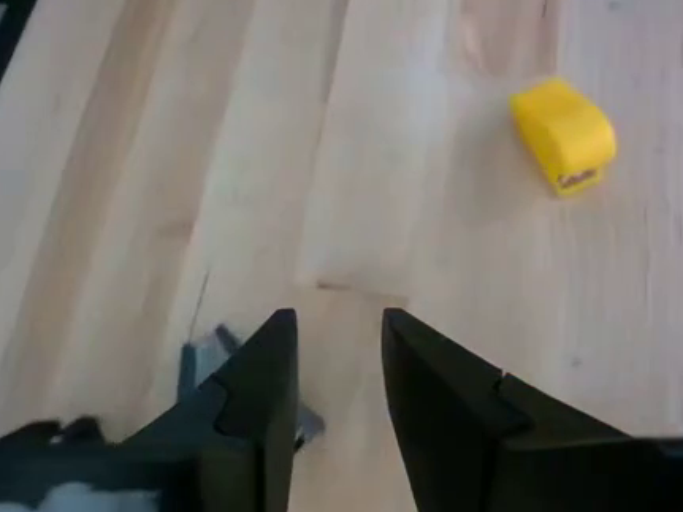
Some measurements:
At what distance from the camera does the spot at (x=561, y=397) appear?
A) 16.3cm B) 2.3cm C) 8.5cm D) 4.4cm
A) 16.3cm
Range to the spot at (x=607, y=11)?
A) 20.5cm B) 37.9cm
A) 20.5cm
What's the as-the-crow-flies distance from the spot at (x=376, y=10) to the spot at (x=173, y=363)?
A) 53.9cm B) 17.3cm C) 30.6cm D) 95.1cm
B) 17.3cm
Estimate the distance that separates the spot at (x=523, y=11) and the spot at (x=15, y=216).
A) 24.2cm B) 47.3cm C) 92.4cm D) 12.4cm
A) 24.2cm
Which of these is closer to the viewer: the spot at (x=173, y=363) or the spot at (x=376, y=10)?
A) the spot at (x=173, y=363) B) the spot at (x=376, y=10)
A) the spot at (x=173, y=363)
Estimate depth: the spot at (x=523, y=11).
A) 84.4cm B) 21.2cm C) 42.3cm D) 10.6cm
B) 21.2cm
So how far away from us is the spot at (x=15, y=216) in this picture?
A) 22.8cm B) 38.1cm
A) 22.8cm
